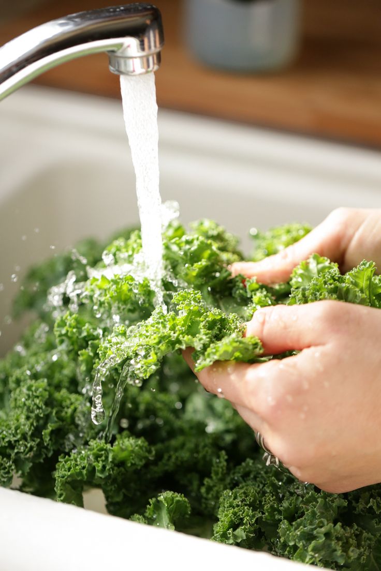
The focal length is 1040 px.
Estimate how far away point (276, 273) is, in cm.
50.2
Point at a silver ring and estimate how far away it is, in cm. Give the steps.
Pixel: (267, 451)
Endpoints: (254, 430), (276, 467)
Size in the image = sqrt((276 - 254)**2 + (467 - 430)**2) = 43 px
Physical size ~ 1.9 cm
Distance = focal length * physical size / size in the image = 1040 * 1.9 / 43 = 46.0 cm
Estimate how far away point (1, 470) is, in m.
0.48
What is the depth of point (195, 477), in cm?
50.8
